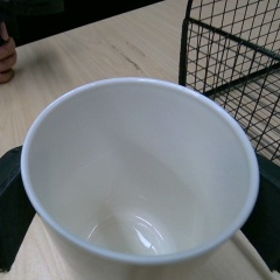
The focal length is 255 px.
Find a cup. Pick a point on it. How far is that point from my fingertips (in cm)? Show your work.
Where the fingertips would meet: pixel (124, 154), depth ≈ 11.2 cm
Cup: pixel (138, 169), depth ≈ 11.6 cm
Forward = object depth - fingertip depth = 11.6 - 11.2 = 0.4 cm
Right of the fingertips ≈ 0.7 cm
Down from the fingertips ≈ 0.7 cm
Straight-line distance = √(forward² + right² + down²) = √(0.4² + 0.7² + 0.7²) = 1.1 cm
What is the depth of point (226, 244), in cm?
17.9
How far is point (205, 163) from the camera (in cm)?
8.7
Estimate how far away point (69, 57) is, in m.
0.40
